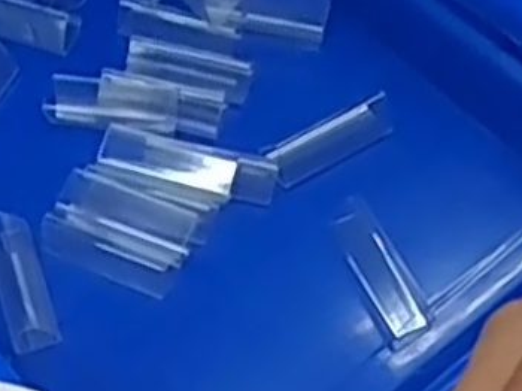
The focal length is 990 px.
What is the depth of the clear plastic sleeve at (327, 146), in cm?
40.9
